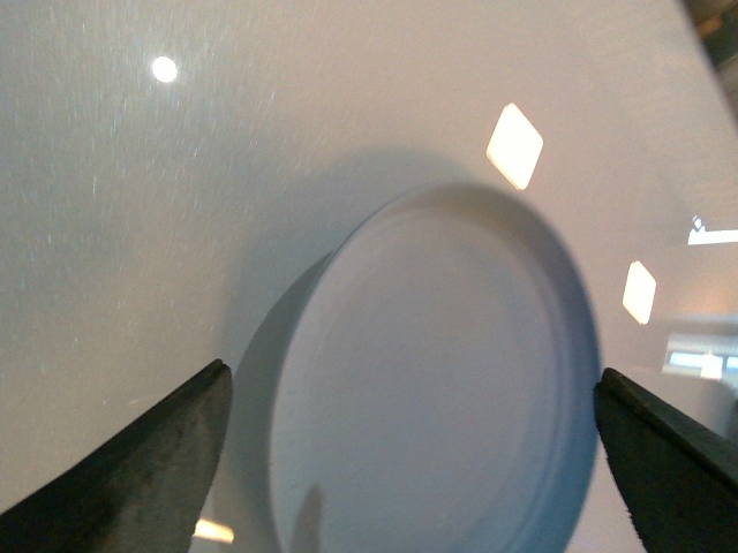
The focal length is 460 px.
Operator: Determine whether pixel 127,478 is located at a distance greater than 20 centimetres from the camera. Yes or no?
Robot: No
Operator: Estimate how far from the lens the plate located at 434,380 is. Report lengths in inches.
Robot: 8.2 inches or so.
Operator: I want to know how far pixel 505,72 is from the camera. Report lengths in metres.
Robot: Depth: 0.262 metres.
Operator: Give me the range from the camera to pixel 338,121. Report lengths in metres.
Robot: Around 0.193 metres.
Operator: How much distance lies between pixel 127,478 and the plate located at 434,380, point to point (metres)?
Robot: I'd say 0.157 metres.
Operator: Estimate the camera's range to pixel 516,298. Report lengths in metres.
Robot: Approximately 0.244 metres.
